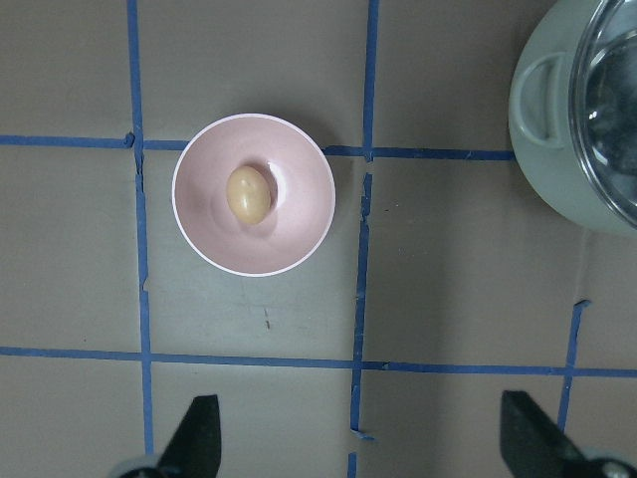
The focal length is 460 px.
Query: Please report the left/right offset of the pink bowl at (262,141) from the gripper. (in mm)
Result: left by 71mm
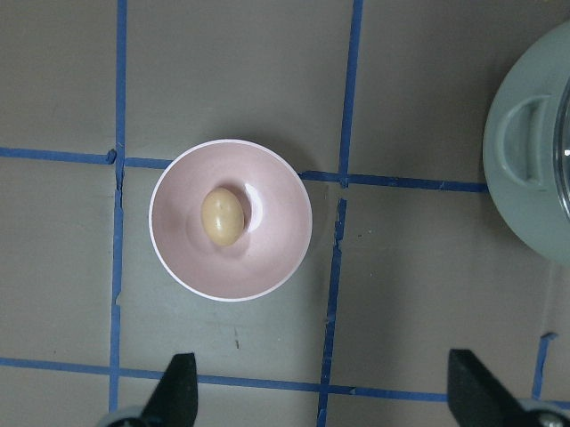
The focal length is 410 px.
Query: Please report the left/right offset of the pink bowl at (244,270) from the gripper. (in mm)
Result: left by 57mm
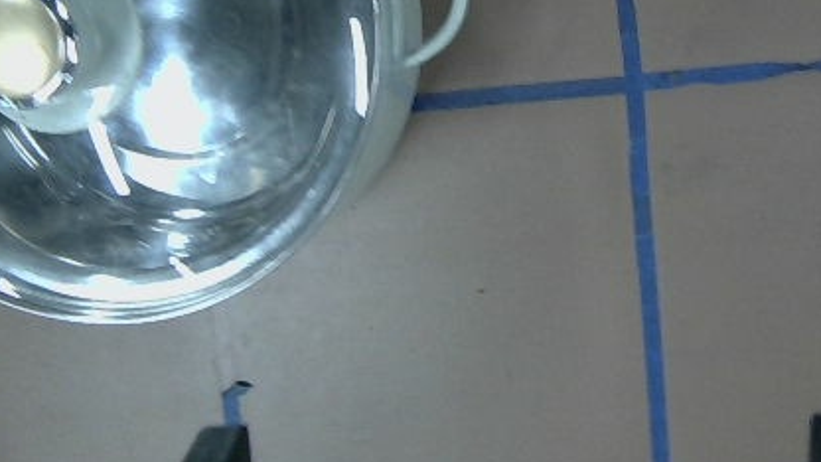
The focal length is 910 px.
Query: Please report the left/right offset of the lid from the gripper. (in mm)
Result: left by 141mm
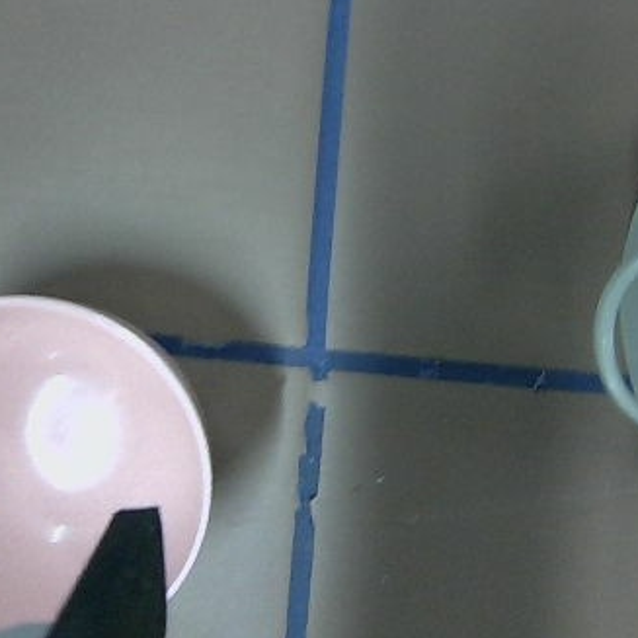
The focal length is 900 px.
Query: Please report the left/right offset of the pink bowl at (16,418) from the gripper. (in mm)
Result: left by 174mm
